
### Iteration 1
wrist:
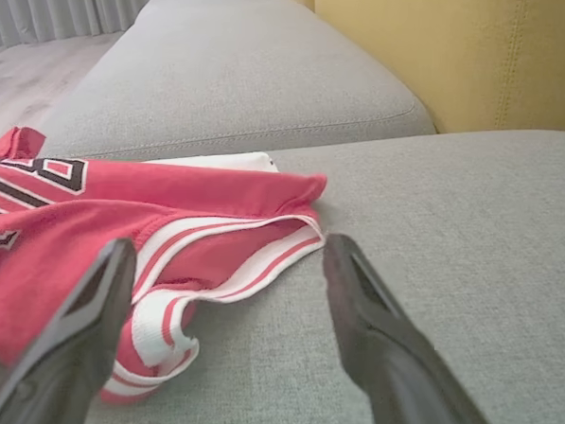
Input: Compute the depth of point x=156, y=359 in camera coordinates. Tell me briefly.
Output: 17.9 centimeters or so.
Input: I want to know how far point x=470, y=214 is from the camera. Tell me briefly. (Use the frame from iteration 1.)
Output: 30.8 centimeters, roughly.

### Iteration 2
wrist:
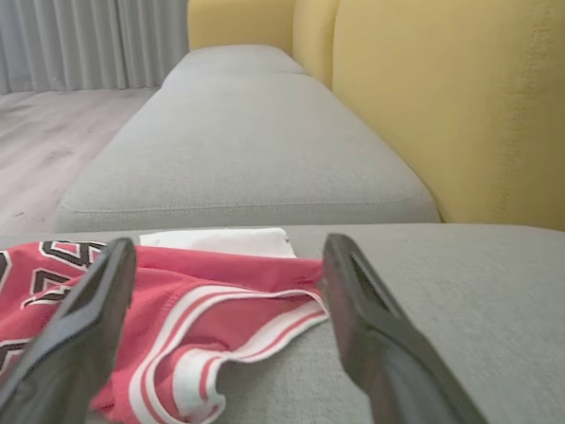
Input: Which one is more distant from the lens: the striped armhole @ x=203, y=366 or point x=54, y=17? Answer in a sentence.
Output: Point x=54, y=17 is the more distant one.

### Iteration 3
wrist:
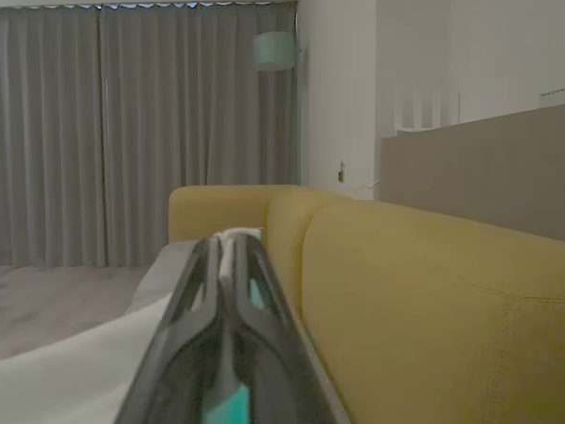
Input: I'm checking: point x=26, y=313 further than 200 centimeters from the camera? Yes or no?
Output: yes
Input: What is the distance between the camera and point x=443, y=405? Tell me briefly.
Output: 56.9 centimeters or so.
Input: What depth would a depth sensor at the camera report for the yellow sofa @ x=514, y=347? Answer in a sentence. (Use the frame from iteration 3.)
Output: The yellow sofa @ x=514, y=347 sits about 51.6 centimeters away.
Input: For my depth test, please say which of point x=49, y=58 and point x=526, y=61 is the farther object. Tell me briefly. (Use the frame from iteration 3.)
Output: Probably point x=49, y=58.
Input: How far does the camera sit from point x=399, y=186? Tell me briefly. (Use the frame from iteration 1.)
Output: About 34.5 centimeters from the camera.
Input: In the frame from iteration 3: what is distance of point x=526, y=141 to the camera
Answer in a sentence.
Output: It's 94.8 centimeters away.
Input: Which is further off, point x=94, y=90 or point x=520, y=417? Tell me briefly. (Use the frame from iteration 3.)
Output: point x=94, y=90
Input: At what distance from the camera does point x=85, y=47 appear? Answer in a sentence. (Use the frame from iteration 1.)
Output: It's 302.1 centimeters away.
